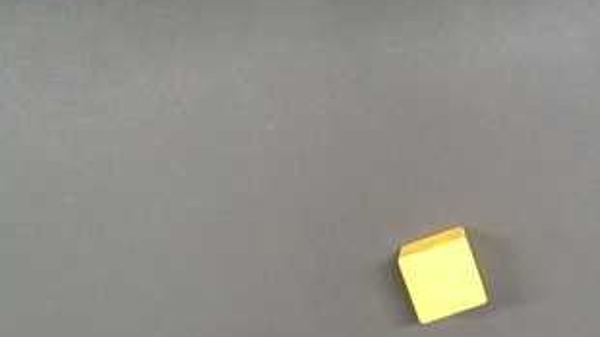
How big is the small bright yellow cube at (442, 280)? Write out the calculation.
Physical size ≈ 5.7 cm
Opposite edges: (428, 237), (453, 312)
Size in the image = √((453 − 428)² + (312 − 237)²) = 79 px
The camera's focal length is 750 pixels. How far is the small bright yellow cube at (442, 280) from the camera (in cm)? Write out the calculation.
Depth = focal length × physical size / size in the image = 750 × 5.7 / 79 = 54.1 cm
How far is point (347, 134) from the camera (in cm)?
56.1
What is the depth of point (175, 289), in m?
0.588
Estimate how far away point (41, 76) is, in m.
0.563
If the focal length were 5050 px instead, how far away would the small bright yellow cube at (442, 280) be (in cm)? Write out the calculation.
Depth = focal length × physical size / size in the image = 5050 × 5.7 / 79 = 364.4 cm
